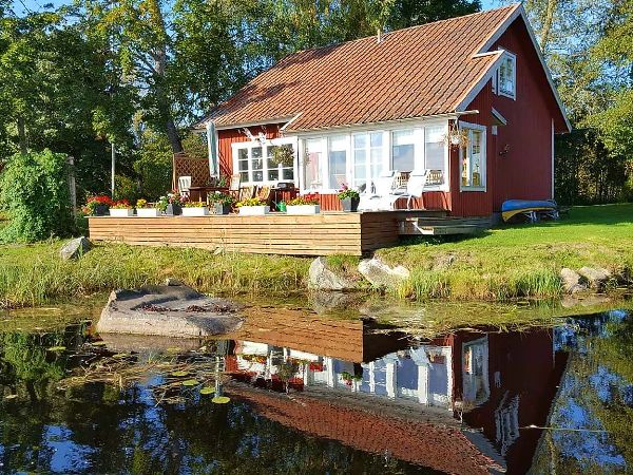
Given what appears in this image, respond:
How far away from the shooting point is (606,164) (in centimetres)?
2485

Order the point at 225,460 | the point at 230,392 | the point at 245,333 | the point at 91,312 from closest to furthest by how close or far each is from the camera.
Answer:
the point at 225,460 → the point at 230,392 → the point at 245,333 → the point at 91,312

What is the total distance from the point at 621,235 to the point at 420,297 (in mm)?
5044

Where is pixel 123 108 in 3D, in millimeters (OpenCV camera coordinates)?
(-6086, -4085, 20171)

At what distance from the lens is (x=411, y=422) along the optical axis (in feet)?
17.5

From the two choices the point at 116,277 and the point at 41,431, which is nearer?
the point at 41,431

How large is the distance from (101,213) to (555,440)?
573 inches

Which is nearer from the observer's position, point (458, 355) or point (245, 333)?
point (458, 355)

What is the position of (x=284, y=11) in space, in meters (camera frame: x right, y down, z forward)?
(-1.21, -8.48, 24.00)

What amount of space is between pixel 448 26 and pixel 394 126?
5594 millimetres

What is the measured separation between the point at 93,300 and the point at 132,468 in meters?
7.77

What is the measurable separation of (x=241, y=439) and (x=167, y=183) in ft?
72.2

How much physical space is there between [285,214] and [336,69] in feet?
23.4

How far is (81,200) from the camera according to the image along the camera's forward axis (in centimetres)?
2381

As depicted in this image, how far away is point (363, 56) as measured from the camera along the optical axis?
19.1 metres

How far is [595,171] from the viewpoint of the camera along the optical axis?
25.1 meters

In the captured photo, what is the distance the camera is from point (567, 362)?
6.78 metres

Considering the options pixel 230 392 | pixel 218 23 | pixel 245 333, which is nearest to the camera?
pixel 230 392

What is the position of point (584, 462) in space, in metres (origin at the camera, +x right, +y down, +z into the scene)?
(1.84, 1.55, 4.43)

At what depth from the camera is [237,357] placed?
24.3 ft

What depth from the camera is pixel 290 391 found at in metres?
6.22

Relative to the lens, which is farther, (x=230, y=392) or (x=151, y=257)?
(x=151, y=257)

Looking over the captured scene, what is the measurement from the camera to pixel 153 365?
7.07 meters
